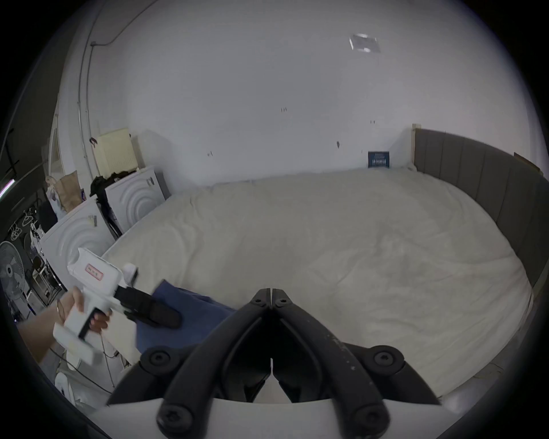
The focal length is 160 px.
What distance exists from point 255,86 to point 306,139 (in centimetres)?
52.7

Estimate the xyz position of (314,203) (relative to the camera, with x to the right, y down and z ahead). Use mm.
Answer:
(158, -64, 633)

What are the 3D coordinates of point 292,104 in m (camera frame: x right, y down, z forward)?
(0.122, -0.770, 0.899)

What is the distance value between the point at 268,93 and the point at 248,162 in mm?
539

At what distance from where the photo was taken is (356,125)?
88.9 cm

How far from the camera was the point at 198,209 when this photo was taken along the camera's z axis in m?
0.820

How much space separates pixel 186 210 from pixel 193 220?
0.191m

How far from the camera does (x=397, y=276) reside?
278 mm

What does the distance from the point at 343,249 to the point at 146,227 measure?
983mm

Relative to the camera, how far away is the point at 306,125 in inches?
37.99

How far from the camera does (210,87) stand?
2.903 feet

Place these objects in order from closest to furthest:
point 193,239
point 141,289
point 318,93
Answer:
point 141,289 → point 193,239 → point 318,93

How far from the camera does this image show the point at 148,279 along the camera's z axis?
0.398 metres

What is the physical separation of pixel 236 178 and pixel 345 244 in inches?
41.65

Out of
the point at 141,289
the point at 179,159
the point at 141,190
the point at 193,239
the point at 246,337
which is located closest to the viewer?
the point at 246,337

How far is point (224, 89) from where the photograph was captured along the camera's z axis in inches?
34.99

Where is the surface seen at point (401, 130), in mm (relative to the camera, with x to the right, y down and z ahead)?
(908, -645, 814)

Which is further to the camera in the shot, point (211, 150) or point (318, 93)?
point (211, 150)

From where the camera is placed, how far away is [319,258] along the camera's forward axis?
0.384m

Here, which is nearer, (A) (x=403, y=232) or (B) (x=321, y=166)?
(A) (x=403, y=232)

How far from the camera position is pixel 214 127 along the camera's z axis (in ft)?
3.467

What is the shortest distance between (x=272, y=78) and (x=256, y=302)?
1235 mm

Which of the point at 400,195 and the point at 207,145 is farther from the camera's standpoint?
the point at 207,145
